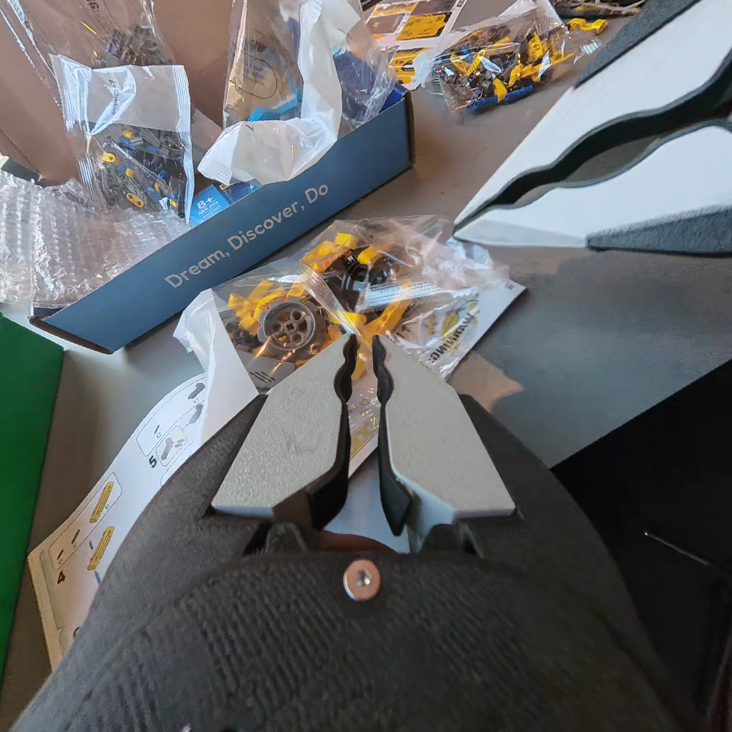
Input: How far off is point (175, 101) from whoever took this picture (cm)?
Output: About 27.8 cm
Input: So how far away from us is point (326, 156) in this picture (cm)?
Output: About 23.1 cm
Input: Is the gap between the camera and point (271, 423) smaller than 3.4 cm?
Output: No
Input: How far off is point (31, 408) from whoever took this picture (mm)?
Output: About 247 mm
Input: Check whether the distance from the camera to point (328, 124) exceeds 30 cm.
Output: No
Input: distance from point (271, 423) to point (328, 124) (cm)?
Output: About 19.6 cm
